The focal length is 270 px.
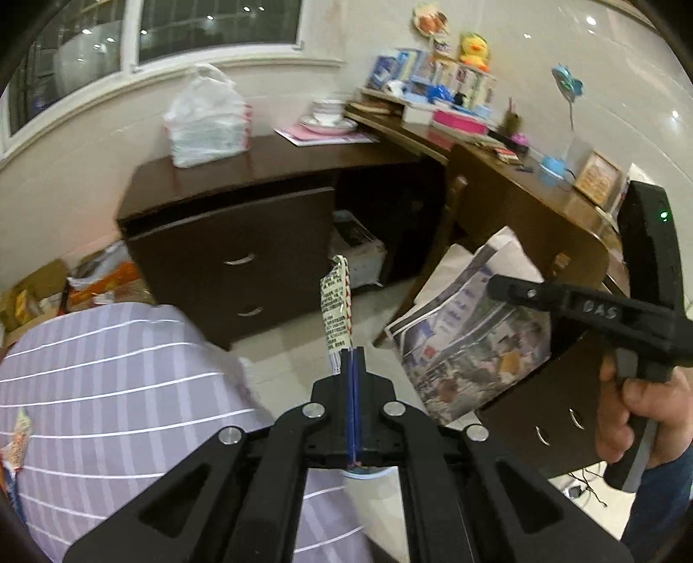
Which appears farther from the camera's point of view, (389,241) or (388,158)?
(389,241)

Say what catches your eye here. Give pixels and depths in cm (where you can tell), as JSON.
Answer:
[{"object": "long snack wrapper", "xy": [337, 312], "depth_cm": 12.8}, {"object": "purple checked cloth", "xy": [108, 389]}, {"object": "dark drawer cabinet", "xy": [243, 242], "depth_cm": 65.1}, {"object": "desk", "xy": [519, 182]}]

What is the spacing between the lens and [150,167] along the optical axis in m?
0.602

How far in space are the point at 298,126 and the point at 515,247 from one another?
38.28 inches

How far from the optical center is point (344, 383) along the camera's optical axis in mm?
94

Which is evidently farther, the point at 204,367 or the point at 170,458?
the point at 204,367

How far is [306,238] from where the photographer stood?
76.1 centimetres

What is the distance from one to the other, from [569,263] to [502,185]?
0.185 meters

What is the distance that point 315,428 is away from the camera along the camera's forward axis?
7.2cm

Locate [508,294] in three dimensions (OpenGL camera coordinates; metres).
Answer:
(0.113, -0.004, -0.165)

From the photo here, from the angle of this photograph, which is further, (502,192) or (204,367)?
(502,192)

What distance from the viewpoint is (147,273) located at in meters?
0.543

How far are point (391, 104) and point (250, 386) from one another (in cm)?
99.3

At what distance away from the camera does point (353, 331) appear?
1.074 metres

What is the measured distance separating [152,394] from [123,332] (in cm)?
8.1

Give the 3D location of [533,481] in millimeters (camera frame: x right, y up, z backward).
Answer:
(45, -47, -40)

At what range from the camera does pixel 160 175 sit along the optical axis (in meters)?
0.563

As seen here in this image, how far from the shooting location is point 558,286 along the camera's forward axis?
12.3 centimetres
